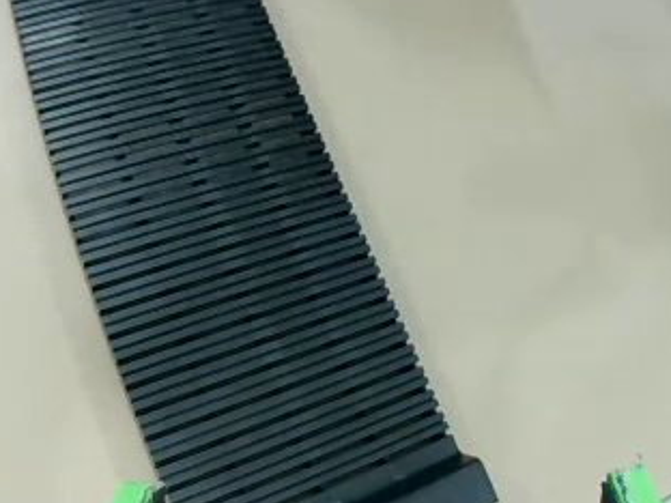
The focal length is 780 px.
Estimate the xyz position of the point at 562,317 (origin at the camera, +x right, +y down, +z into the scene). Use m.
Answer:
(0.168, 0.048, 0.559)

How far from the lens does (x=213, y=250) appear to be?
480 millimetres

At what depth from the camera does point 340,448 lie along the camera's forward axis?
45.6 cm

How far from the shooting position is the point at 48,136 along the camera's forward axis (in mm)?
478

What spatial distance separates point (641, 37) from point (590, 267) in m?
0.26

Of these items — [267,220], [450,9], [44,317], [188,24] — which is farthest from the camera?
[450,9]

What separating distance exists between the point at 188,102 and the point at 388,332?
202 millimetres

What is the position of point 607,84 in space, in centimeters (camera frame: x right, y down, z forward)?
(24.1, -15.0, 65.6)

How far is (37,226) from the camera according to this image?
473 mm

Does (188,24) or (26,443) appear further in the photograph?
(188,24)

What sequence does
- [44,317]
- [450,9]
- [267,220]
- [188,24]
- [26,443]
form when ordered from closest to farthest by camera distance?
[26,443] → [44,317] → [267,220] → [188,24] → [450,9]

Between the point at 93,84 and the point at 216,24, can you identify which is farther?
the point at 216,24

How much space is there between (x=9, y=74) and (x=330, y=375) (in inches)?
11.87

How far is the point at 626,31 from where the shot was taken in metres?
0.69

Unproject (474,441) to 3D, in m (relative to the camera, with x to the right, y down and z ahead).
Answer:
(0.092, 0.127, 0.505)

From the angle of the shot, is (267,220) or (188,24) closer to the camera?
(267,220)

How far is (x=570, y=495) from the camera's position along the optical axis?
510mm

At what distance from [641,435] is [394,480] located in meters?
0.21

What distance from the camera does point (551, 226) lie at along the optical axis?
58.3cm

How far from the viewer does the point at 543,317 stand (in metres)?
0.55

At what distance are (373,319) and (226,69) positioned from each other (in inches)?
7.83

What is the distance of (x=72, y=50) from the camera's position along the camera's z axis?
1.643 ft

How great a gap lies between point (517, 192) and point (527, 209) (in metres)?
0.02
